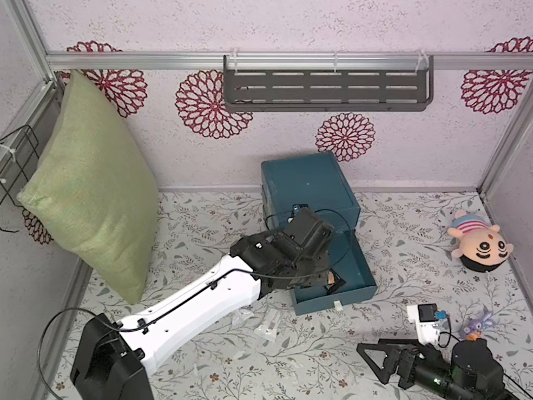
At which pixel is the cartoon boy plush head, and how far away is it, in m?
(483, 248), 0.997 m
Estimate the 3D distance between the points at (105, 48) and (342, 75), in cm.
56.1
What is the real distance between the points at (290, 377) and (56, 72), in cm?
89.9
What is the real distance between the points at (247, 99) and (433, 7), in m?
0.48
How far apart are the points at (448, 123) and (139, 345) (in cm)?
101.8
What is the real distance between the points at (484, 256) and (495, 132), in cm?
38.9
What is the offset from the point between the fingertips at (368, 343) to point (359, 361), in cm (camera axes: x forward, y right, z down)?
13.4, 0.9, 7.8
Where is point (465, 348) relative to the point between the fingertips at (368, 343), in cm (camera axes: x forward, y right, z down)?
-15.7, 11.2, -3.7
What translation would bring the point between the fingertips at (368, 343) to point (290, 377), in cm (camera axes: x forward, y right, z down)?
11.2, -14.5, 10.5
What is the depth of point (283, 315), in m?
0.96
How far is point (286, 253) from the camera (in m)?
0.60
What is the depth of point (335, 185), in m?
0.95
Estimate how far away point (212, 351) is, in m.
0.92
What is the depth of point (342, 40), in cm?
93.5
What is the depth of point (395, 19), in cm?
90.3
